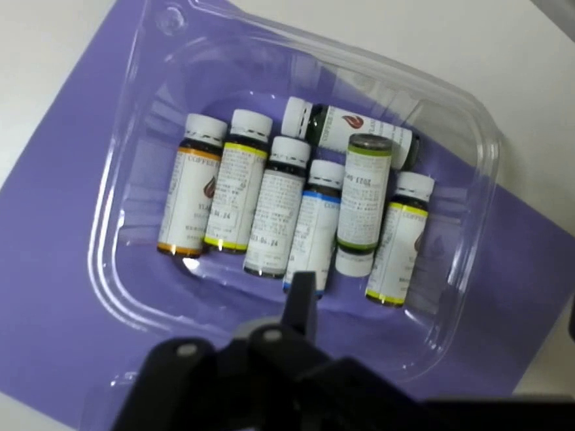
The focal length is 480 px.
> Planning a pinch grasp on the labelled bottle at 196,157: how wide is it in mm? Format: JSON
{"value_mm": 24}
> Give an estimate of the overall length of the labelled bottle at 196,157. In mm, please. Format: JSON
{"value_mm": 77}
